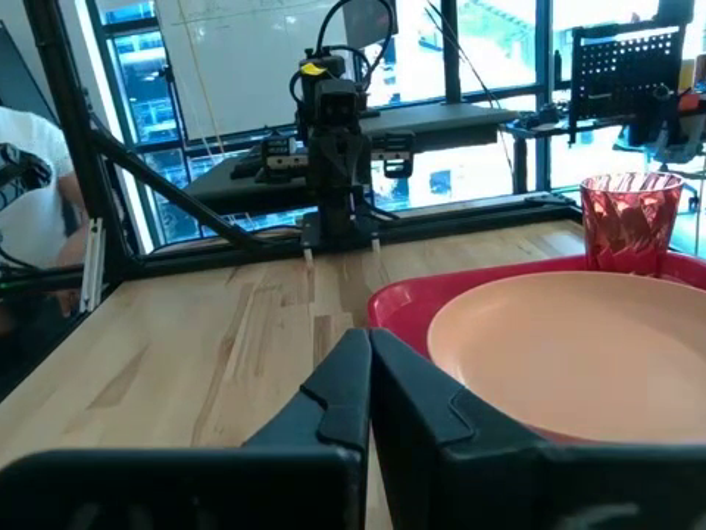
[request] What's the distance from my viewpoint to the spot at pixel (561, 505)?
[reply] 3.6 cm.
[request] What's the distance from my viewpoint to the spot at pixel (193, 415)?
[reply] 40.2 cm.
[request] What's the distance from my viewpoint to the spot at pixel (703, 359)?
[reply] 38.3 cm.
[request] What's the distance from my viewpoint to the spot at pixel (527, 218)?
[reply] 77.8 cm.
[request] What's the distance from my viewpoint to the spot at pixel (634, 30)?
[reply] 214.1 cm.
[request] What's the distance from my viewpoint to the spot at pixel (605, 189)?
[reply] 51.8 cm.
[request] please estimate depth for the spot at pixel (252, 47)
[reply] 309.4 cm.
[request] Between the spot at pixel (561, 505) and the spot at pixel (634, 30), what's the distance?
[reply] 264.2 cm.
